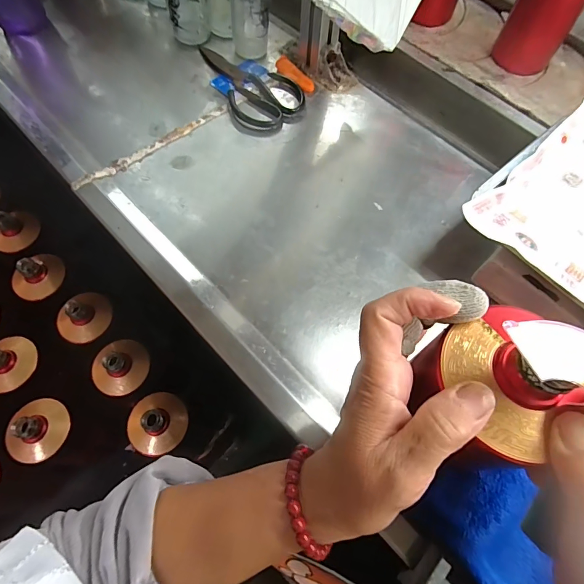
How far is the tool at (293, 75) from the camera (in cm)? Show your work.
Opposite edges: (277, 60), (313, 92)
Real size across the line of sight ≈ 7.3 cm
Size in the image = √((313 - 277)² + (92 - 60)²) = 48 px
Focal length ≈ 380 px
Depth = focal length · real size / size in the image = 380 · 7.3 / 48 = 57.8 cm
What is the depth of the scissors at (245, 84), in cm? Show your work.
Opposite edges: (201, 56), (304, 94)
Real size across the line of sight ≈ 16.2 cm
Size in the image = √((304 - 201)² + (94 - 56)²) = 110 px
Depth = focal length · real size / size in the image = 380 · 16.2 / 110 = 56.0 cm
